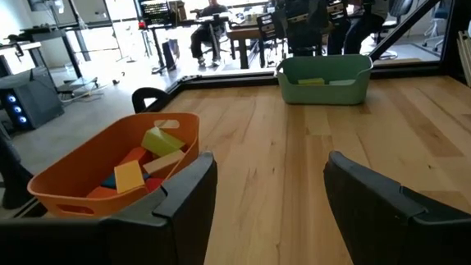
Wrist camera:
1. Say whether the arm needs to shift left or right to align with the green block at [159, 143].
left
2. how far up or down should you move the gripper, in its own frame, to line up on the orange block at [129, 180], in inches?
down by 4.4 inches
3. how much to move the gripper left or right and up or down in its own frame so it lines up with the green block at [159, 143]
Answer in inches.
left by 5.5 inches, then down by 4.4 inches
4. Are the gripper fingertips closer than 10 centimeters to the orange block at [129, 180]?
no
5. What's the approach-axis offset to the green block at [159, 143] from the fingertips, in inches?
10.4 inches
